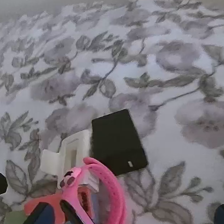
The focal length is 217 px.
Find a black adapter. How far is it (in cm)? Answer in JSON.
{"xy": [118, 138], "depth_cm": 18.1}
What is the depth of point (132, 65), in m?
0.26
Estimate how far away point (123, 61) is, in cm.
26.0
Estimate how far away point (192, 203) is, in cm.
16.7
